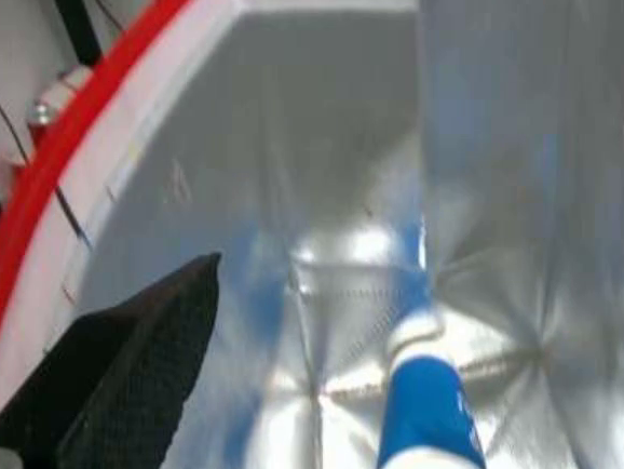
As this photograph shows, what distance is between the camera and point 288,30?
0.286 metres

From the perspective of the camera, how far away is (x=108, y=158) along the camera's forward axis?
0.205m

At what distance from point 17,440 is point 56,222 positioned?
0.120 m

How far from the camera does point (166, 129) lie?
0.231 m

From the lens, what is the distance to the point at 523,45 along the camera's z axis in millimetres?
280

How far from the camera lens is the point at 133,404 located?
0.284ft

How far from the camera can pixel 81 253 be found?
0.184 meters

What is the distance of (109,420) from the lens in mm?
80

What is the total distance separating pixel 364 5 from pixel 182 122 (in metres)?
0.106

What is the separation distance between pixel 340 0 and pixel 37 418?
23.6cm

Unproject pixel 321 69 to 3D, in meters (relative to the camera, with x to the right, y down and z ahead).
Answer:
(0.006, -0.069, 0.298)

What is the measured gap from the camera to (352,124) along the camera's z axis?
318mm

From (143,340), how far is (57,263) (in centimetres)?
10.2

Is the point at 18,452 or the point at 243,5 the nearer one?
the point at 18,452

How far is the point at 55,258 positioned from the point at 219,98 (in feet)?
0.366

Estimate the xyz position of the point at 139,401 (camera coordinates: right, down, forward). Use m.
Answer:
(-0.027, 0.020, 0.088)

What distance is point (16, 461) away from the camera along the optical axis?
7.1 cm

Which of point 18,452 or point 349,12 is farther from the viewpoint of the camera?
point 349,12

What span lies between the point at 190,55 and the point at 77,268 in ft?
0.321

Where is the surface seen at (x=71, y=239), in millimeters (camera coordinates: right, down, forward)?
(-77, 1, 184)
